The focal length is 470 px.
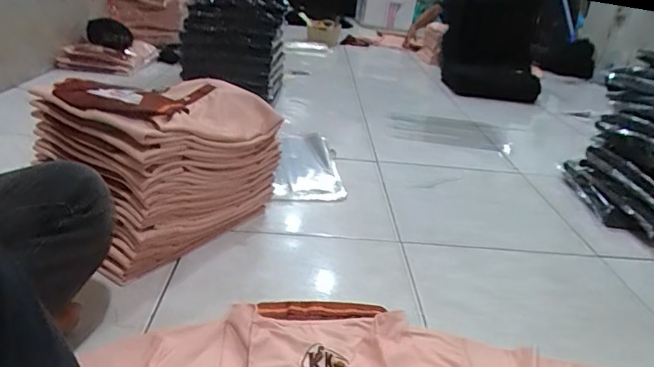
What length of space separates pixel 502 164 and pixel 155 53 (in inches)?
69.64

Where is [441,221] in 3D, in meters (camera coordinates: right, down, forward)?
(0.274, 0.091, 1.123)

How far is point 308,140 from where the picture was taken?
4.357 ft

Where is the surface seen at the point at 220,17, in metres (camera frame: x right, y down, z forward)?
(-0.375, -0.587, 1.648)

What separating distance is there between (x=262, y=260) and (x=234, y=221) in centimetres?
10.6

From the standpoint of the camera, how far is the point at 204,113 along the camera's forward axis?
33.88 inches

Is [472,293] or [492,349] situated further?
[472,293]

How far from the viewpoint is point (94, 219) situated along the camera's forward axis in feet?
1.74

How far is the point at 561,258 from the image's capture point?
0.92 metres

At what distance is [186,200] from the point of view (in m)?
0.75

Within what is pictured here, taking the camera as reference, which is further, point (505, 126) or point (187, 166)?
point (505, 126)

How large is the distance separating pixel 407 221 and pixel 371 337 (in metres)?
0.59

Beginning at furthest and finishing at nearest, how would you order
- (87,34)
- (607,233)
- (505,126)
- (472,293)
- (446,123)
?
(87,34), (505,126), (446,123), (607,233), (472,293)

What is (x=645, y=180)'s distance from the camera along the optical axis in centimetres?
103.1

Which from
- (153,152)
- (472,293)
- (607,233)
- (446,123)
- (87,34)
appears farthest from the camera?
(87,34)

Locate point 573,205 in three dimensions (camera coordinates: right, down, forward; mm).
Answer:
(619, 56, 1175)

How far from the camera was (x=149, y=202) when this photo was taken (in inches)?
26.61

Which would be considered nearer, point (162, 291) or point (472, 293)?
point (162, 291)

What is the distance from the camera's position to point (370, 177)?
1137mm

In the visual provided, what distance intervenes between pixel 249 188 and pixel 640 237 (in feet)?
2.76

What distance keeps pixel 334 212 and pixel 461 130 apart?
0.77 m

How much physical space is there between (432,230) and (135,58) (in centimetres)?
179.5

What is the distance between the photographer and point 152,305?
2.253ft
